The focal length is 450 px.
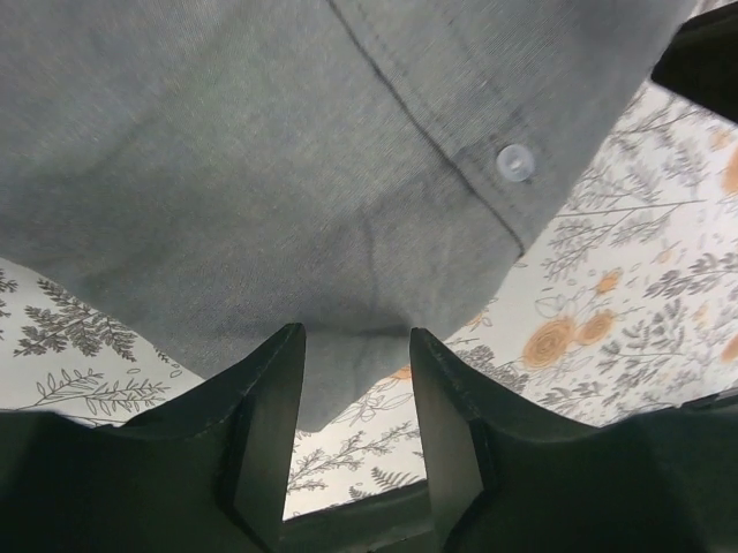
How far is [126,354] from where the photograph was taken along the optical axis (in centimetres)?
18.3

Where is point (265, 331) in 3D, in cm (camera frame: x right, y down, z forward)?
(-3.4, 1.8, 16.2)

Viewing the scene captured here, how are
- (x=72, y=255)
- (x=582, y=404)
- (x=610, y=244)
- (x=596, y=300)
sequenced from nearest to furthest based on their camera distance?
(x=72, y=255) → (x=610, y=244) → (x=596, y=300) → (x=582, y=404)

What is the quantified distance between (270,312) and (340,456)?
0.483 feet

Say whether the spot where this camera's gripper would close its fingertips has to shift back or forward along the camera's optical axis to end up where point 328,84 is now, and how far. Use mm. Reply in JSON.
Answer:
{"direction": "back", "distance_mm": 20}

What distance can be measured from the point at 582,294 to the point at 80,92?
278mm

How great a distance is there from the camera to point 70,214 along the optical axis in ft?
0.422

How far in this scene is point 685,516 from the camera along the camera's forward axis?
2.9 cm

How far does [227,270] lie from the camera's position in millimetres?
151

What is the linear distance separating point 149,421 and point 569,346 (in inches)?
11.59

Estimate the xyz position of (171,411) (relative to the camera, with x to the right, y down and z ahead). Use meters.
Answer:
(-0.032, 0.023, 0.077)

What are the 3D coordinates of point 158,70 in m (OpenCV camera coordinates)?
(-0.052, -0.054, 0.115)

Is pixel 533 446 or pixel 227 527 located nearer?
pixel 533 446

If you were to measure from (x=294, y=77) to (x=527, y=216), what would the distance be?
0.280 ft

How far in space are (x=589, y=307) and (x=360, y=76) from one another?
0.771ft

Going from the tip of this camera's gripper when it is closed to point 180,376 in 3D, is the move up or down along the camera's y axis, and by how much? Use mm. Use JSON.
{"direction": "down", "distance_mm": 24}

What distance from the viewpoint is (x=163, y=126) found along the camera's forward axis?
122 millimetres

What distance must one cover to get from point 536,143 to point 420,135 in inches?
1.51

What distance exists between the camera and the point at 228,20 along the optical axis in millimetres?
114

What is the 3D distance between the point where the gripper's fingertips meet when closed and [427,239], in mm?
40

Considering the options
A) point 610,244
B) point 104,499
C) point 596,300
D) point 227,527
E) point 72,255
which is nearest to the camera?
point 104,499

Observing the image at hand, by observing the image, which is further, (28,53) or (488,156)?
(488,156)

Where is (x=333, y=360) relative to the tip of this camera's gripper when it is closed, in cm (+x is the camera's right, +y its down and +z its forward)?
(-0.8, 1.1, 1.9)

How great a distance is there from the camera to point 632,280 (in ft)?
0.977

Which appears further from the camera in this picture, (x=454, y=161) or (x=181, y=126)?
(x=454, y=161)

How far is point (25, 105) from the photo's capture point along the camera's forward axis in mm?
111

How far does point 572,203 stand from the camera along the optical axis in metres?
0.240
